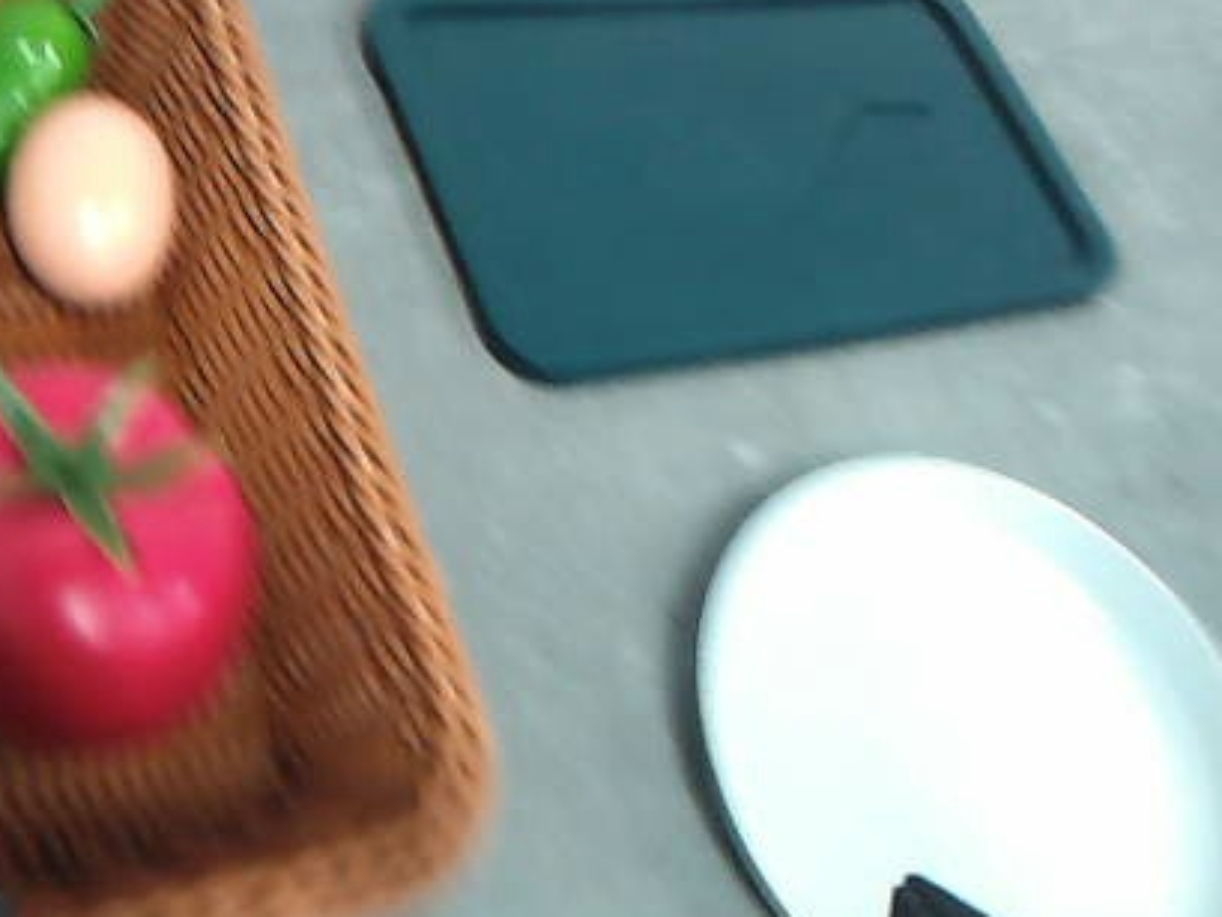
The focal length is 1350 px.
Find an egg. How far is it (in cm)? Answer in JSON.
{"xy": [91, 204], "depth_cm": 35.4}
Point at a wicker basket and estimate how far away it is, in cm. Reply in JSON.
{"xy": [377, 598], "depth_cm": 31.6}
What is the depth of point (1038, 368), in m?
0.496
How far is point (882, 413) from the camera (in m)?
0.466
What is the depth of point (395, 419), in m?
0.408
